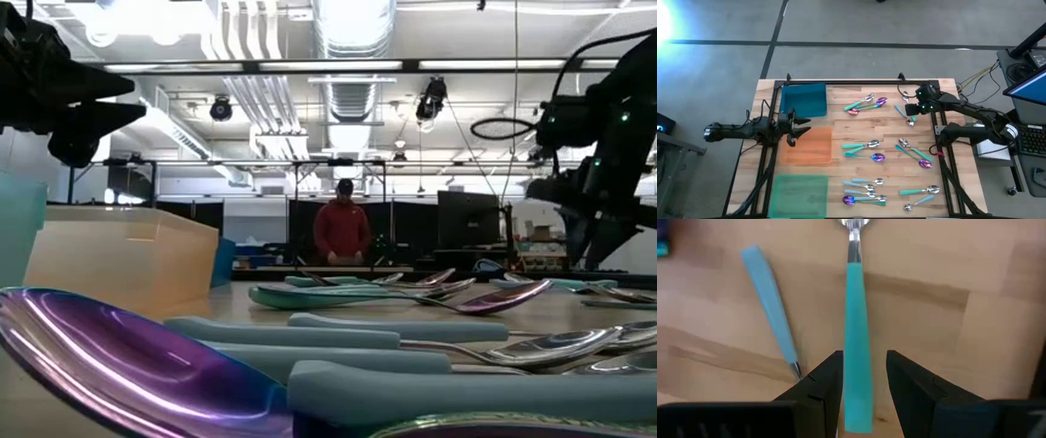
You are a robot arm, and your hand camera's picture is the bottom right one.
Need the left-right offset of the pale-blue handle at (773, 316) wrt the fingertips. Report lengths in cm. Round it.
7 cm to the left
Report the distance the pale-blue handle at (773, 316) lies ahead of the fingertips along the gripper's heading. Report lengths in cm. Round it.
~4 cm
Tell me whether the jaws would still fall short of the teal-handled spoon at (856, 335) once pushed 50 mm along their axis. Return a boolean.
false
